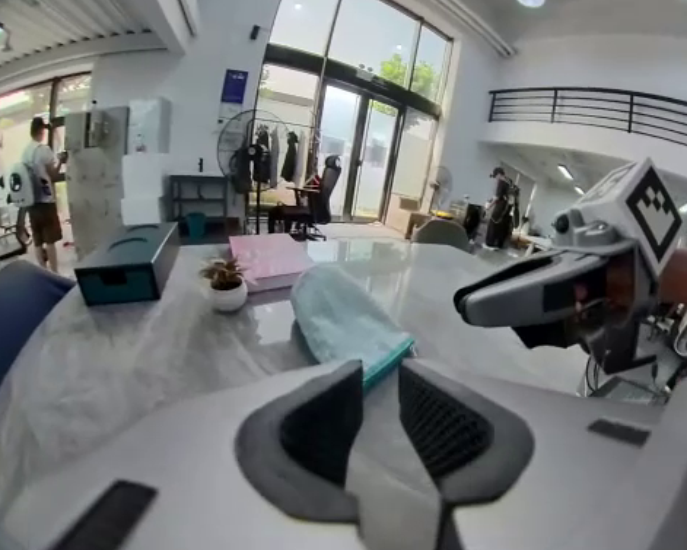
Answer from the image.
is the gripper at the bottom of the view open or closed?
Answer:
partly open
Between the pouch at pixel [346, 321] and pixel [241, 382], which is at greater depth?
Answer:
The pouch at pixel [346, 321] sits farther back.
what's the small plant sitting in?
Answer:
a round white pot
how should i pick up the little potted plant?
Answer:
grip it gently by the white pot and keep it upright so nothing spills.
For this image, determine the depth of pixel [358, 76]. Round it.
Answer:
Roughly 2.7 m from the viewpoint.
